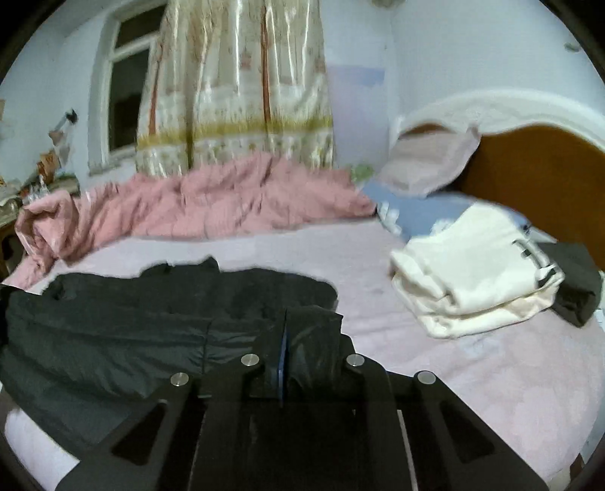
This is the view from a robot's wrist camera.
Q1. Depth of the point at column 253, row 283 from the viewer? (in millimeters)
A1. 286 millimeters.

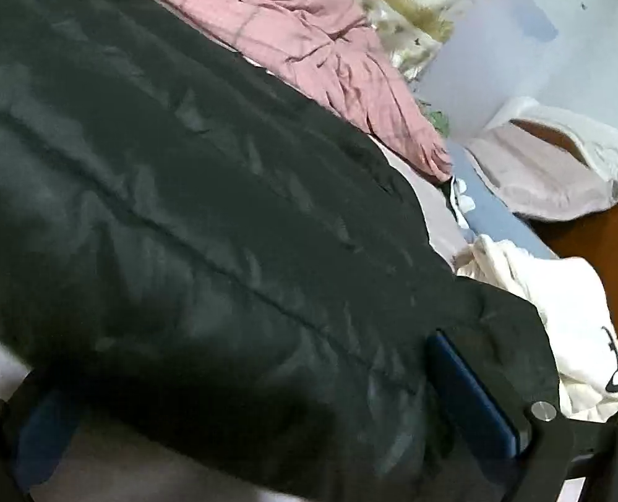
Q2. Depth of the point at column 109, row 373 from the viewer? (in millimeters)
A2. 76 millimeters.

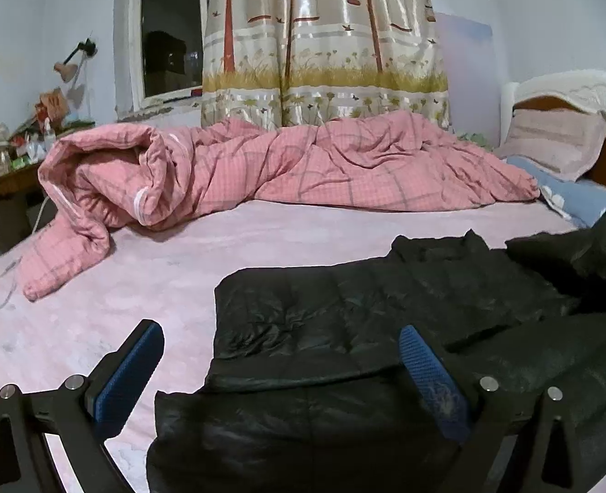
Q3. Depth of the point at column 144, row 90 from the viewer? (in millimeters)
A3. 1326 millimeters.

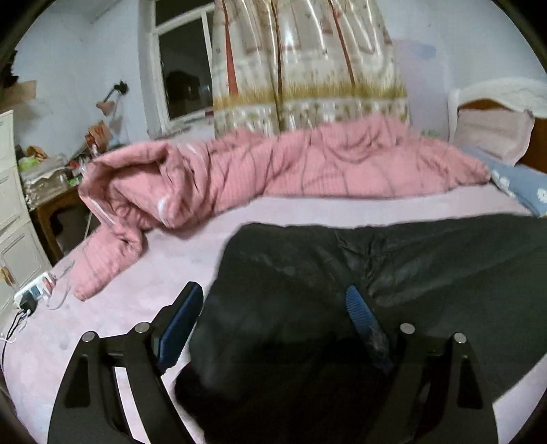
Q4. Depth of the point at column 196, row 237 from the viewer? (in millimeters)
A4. 446 millimeters.

